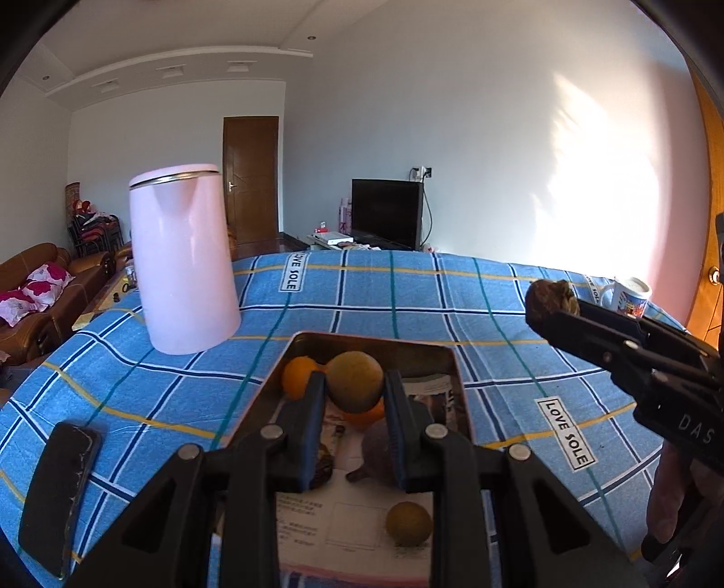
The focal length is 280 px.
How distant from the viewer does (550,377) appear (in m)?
0.26

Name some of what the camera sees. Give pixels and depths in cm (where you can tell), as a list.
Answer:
- round tan-yellow fruit (354, 382): 10.9 cm
- black phone (60, 488)
- tall pink kettle (183, 263): 25.7 cm
- pink tin box (446, 362): 24.3 cm

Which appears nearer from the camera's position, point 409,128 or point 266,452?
point 266,452

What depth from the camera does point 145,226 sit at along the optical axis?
0.730ft

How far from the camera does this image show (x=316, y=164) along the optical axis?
290.9 centimetres

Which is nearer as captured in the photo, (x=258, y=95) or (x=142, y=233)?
(x=142, y=233)

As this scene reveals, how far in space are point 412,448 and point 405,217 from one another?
1.75 meters

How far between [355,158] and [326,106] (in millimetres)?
946

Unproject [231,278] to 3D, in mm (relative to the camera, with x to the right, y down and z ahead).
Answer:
(-161, -40, 335)

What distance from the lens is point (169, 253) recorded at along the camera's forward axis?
9.58 inches

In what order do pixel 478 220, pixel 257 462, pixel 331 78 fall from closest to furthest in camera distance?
pixel 257 462 → pixel 478 220 → pixel 331 78

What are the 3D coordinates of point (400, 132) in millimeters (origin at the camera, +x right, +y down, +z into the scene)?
(336, -1297, 1707)

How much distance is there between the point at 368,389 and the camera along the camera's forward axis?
110 millimetres

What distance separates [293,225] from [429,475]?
413.4 cm

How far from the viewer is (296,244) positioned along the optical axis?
3809 mm

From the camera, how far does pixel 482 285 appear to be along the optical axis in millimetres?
431

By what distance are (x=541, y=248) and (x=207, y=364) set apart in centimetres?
140.5

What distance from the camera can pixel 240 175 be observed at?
3621mm
